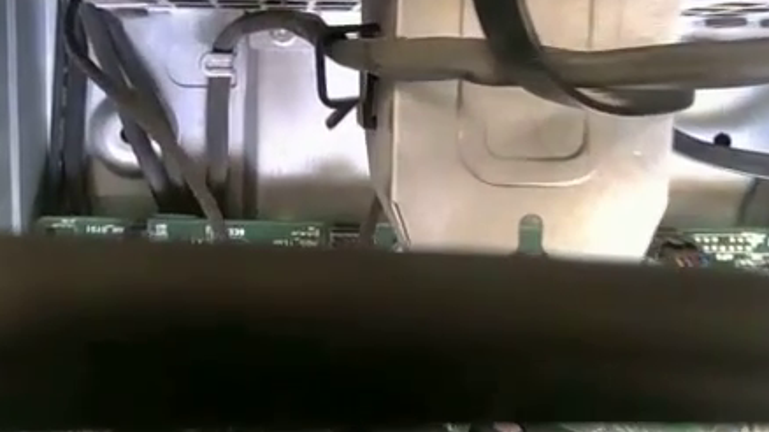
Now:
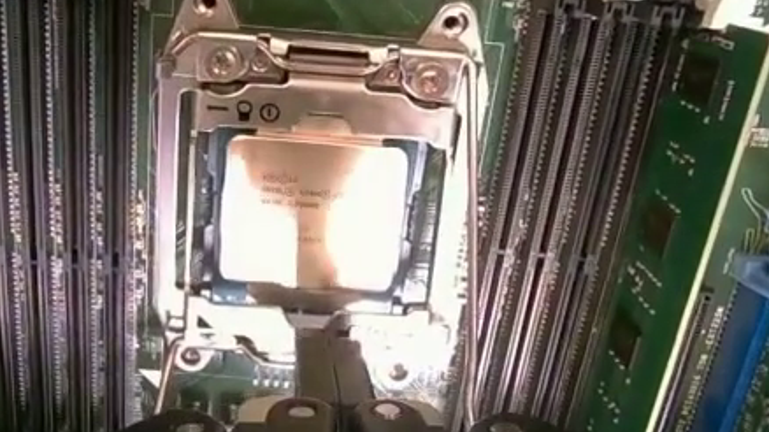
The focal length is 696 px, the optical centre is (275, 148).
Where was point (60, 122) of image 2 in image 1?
out of view
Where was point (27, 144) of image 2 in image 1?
out of view
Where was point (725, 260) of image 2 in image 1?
out of view
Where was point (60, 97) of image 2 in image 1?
out of view
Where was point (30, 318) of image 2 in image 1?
out of view
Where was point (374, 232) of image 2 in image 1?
out of view
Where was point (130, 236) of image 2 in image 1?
out of view
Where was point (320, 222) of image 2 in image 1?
out of view
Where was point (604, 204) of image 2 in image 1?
out of view
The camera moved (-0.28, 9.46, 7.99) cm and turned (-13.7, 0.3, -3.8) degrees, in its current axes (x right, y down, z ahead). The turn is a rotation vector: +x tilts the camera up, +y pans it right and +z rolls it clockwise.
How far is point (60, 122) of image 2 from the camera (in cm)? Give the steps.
Same point in image 1: out of view, so can't triangulate
Estimated depth ~ 16.1 cm
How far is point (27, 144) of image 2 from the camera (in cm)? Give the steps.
Same point in image 1: out of view, so can't triangulate
Estimated depth ~ 16.3 cm
